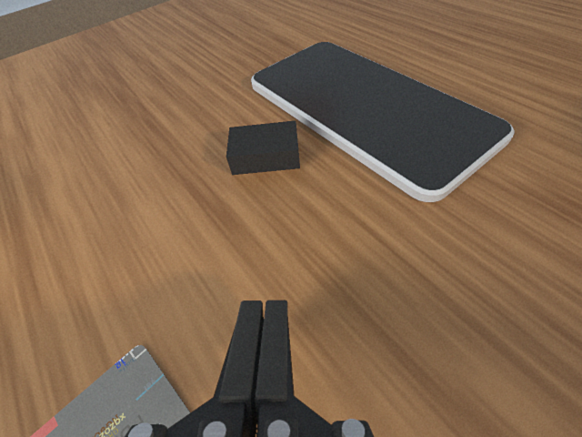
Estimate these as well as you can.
Question: In which direction and by how much should the end effector translate sideways to align with point (2, 83)? Round it.
Answer: left by 24 cm

Question: Need the left-right offset of the phone wrt the fingertips. Round it.
Answer: right by 7 cm

Question: can u tell if point (190, 92) is left or right of gripper
Answer: left

Question: does the gripper's pointing line pass within 1.9 cm of the block
Yes or no?
Answer: no

